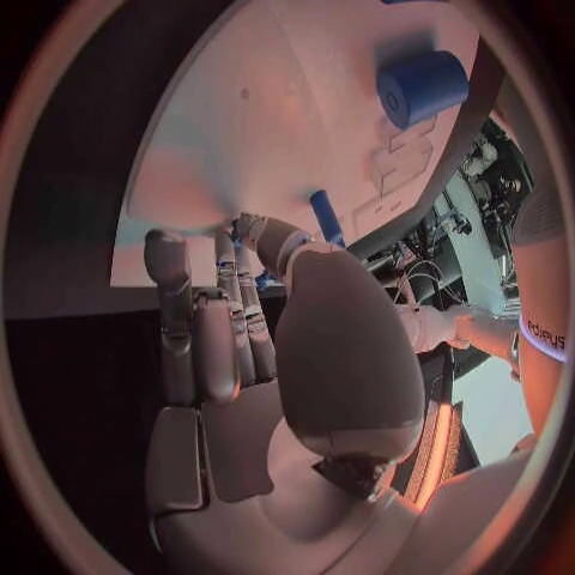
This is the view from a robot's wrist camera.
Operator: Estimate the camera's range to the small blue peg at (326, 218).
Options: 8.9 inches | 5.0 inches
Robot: 5.0 inches
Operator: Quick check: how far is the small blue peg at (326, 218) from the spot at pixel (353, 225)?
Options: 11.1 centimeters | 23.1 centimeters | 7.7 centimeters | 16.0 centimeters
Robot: 16.0 centimeters
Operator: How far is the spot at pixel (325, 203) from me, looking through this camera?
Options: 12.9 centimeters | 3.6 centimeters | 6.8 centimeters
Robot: 12.9 centimeters
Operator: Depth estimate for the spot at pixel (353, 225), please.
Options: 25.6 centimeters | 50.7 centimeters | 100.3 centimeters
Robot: 25.6 centimeters
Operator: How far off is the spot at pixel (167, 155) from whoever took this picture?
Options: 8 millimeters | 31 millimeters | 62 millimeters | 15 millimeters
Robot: 62 millimeters
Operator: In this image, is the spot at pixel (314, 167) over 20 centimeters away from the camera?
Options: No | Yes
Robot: No
